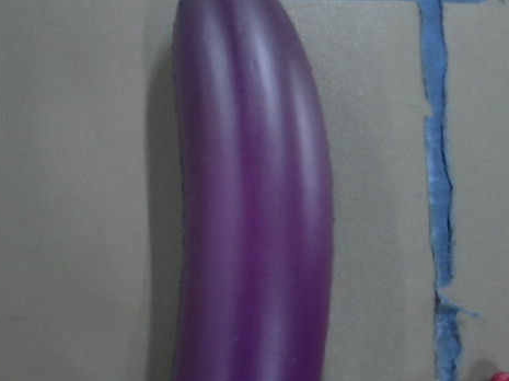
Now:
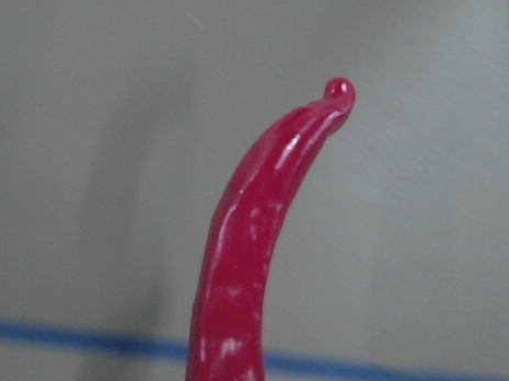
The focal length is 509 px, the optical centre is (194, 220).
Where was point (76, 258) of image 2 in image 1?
out of view
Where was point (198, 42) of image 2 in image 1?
out of view
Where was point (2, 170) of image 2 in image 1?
out of view
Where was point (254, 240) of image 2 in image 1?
moved
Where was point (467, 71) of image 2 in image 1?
out of view
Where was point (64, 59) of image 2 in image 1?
out of view
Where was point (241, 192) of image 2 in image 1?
moved
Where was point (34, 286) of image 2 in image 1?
out of view
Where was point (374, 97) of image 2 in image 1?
out of view
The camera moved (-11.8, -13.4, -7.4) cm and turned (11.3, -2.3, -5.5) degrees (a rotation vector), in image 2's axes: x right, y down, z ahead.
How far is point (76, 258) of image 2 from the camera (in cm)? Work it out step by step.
Match in image 1: out of view, so can't triangulate
Depth by eye ≈ 27.3 cm
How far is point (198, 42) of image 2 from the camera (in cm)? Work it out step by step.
Match in image 1: out of view, so can't triangulate
Depth by eye ≈ 31.7 cm
